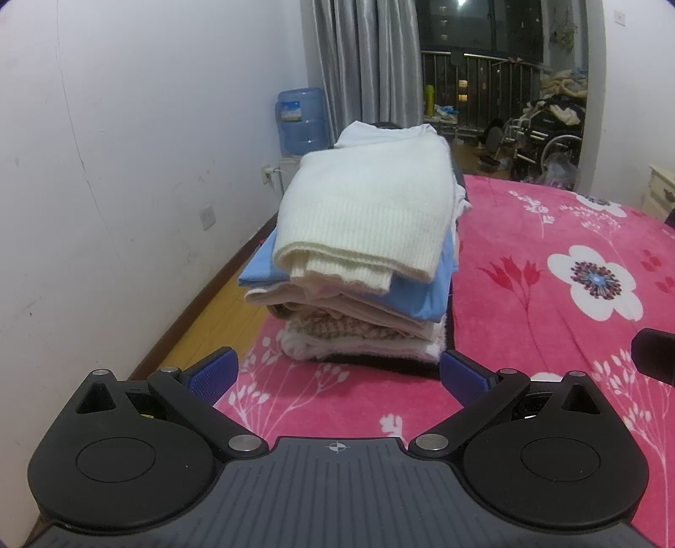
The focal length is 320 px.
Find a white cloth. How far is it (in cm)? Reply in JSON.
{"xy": [362, 213], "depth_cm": 28.9}
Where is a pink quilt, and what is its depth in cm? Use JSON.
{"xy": [561, 276], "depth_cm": 48.7}
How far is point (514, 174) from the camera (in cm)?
202.6
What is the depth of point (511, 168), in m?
2.06
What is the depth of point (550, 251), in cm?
55.5
